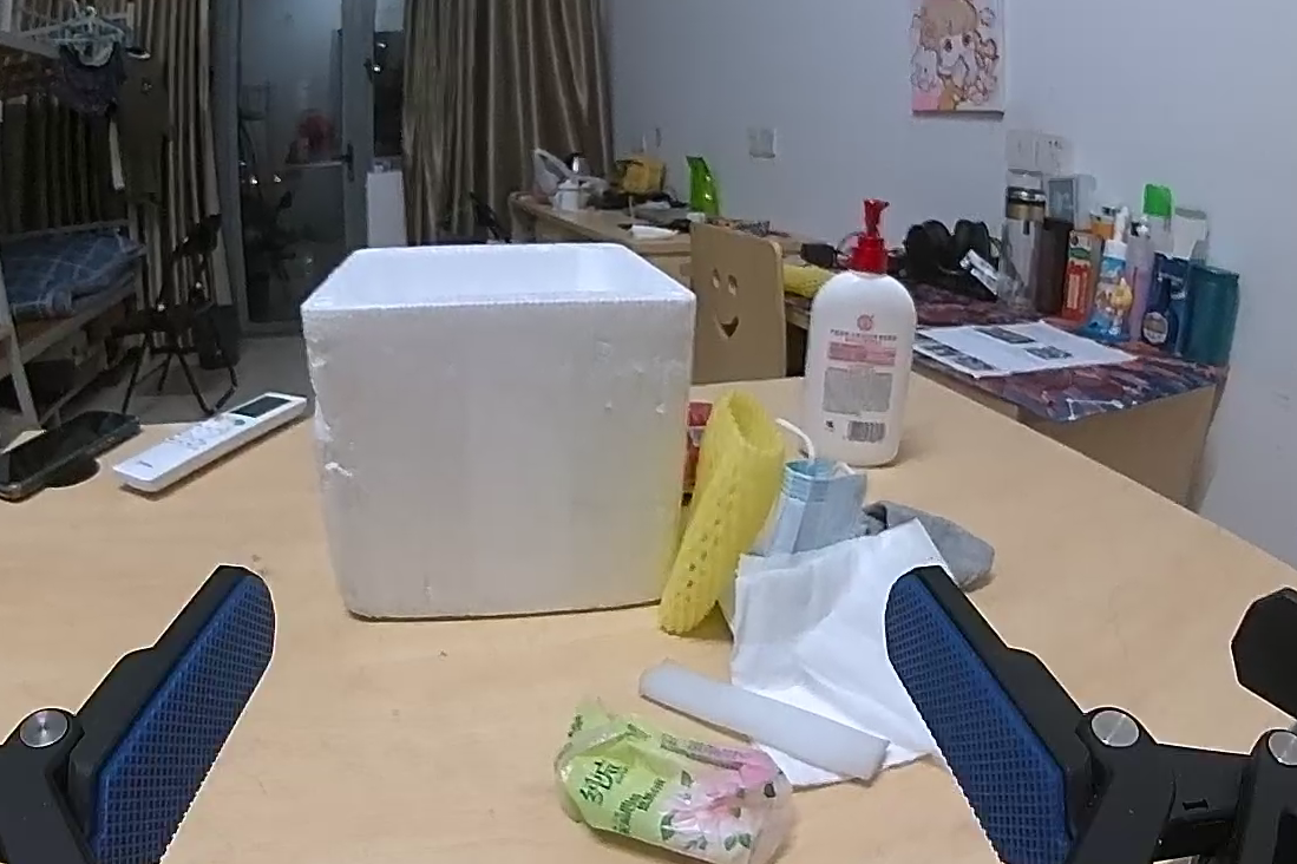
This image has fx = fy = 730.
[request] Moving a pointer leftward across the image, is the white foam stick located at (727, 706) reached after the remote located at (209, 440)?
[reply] No
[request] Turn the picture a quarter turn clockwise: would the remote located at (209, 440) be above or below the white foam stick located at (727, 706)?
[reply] Above
